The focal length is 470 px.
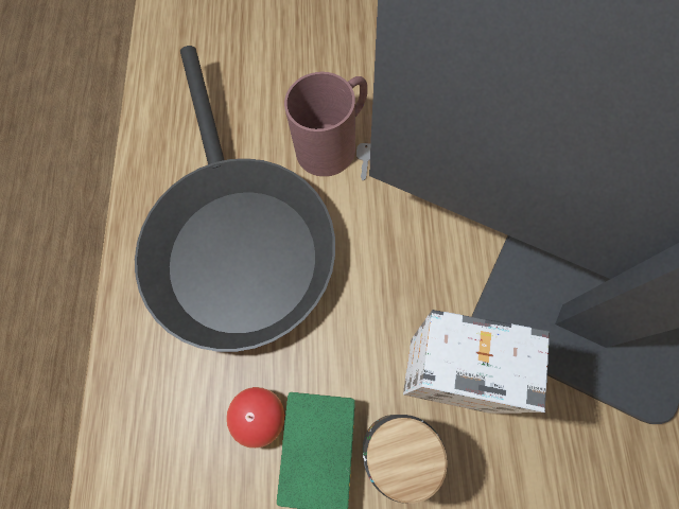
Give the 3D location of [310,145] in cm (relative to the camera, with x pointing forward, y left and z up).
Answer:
(55.1, 3.5, 12.8)

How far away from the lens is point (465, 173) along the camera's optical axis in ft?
1.324

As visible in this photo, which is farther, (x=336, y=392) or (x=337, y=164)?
(x=337, y=164)

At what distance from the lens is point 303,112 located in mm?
599

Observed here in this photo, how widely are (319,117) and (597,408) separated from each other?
1.544 feet

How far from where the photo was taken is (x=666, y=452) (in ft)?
1.649

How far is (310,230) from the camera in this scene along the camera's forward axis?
58.9 cm

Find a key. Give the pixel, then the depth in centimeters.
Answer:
[364,157], 62.3 centimeters

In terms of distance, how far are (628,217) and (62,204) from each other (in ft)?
5.273

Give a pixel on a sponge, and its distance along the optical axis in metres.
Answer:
(316, 452), 0.475 metres

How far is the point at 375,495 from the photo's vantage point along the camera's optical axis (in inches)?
19.54

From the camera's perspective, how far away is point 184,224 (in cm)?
59.9

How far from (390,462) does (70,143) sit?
1620 mm

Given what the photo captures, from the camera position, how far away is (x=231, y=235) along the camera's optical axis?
592 mm

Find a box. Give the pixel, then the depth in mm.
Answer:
[479, 364], 376 mm

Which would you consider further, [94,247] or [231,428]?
[94,247]

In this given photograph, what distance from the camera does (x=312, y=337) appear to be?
1.809 ft

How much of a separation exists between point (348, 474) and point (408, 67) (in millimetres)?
377

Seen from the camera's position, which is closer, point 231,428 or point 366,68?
point 231,428

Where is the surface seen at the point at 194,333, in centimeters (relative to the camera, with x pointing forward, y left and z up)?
(53.1, 16.7, -9.1)

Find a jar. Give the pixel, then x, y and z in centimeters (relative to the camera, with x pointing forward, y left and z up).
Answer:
[404,458], at (40.5, -5.5, -17.4)
